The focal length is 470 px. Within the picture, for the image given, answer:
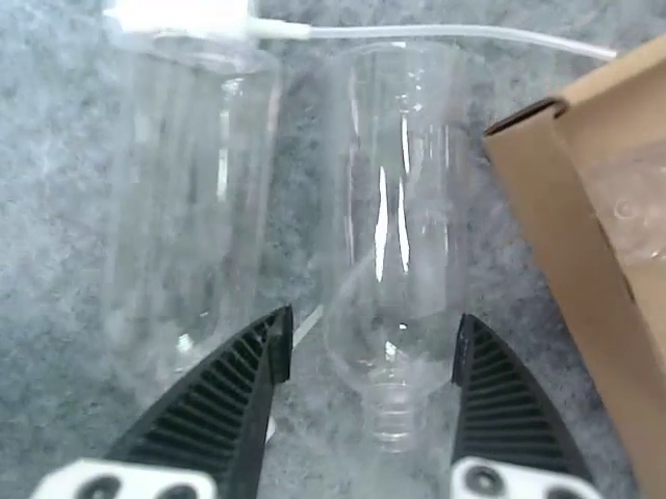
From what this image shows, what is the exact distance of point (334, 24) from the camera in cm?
15.7

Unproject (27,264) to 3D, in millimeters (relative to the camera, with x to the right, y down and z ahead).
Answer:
(-103, 5, 153)

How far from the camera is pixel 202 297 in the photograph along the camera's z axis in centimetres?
15.8

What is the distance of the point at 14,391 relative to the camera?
15.5 centimetres

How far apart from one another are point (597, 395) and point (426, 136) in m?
0.111

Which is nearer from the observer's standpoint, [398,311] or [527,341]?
[398,311]

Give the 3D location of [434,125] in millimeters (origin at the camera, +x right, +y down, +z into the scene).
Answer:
(30, -41, 155)

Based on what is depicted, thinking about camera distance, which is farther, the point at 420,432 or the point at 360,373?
the point at 420,432

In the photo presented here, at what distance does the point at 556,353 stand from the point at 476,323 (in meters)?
0.062

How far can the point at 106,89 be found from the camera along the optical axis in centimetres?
15.3

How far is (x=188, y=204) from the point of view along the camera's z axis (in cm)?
15.6

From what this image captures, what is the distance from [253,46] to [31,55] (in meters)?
0.072

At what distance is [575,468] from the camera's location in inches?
3.08

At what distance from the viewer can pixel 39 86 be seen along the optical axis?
152 millimetres

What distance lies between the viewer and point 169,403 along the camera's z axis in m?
0.094

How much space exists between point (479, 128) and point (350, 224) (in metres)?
0.056

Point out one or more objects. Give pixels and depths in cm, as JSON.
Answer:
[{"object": "grey tabletop", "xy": [62, 125], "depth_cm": 15.3}, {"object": "bare bottle", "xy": [390, 239], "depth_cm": 15.2}]
